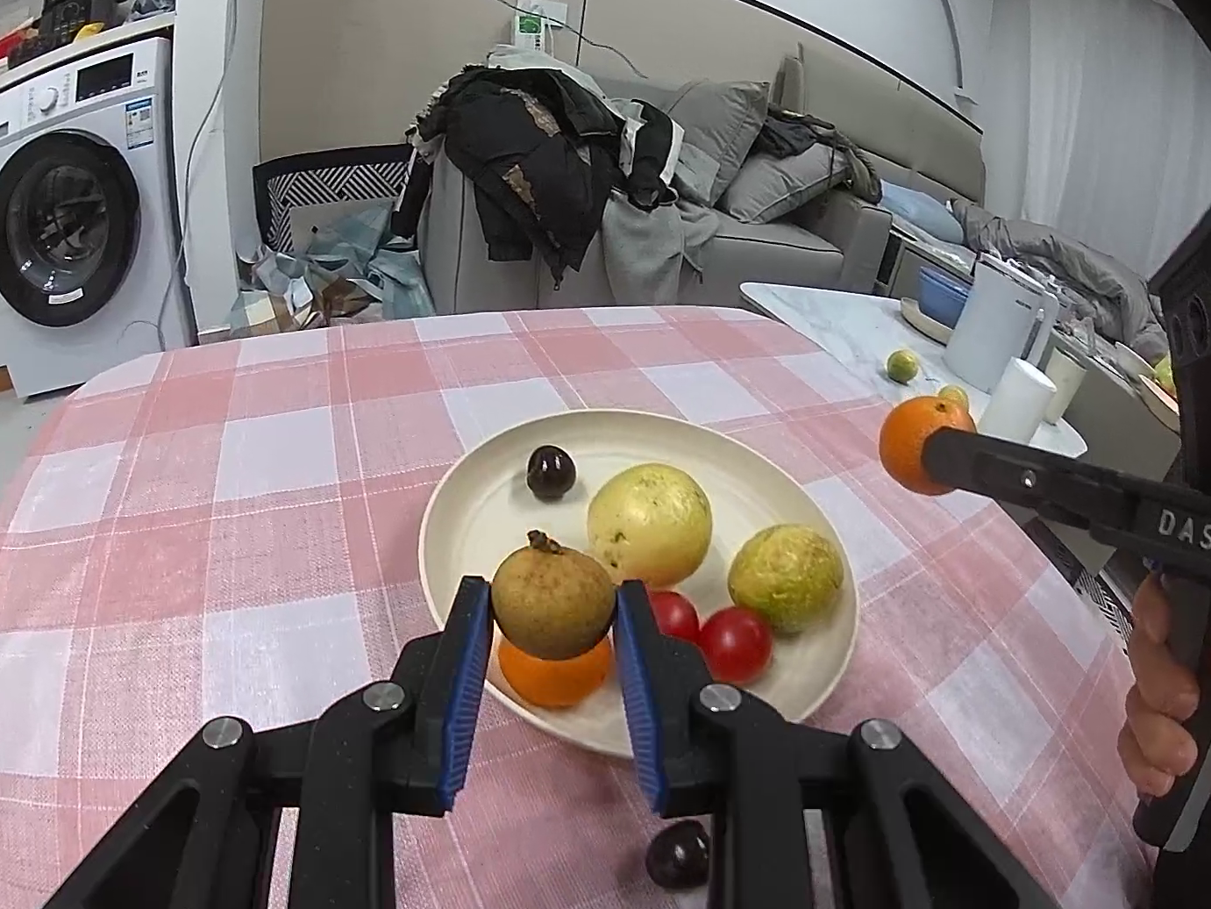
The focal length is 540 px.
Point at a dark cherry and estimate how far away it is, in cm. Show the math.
Location: (549, 468)
Edge pixels: (551, 446), (551, 500)
Size in the image = 500 − 446 = 54 px
Actual size ≈ 2.7 cm
Distance from the camera = focal length × actual size / size in the image = 540 × 2.7 / 54 = 27.0 cm
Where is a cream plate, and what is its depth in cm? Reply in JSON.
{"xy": [480, 511], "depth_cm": 25.5}
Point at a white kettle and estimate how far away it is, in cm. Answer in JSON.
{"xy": [1007, 317], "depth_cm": 64.1}
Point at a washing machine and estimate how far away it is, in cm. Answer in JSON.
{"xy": [106, 289], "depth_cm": 86.0}
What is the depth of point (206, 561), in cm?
21.5
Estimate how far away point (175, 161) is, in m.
0.839
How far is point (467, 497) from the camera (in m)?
0.252
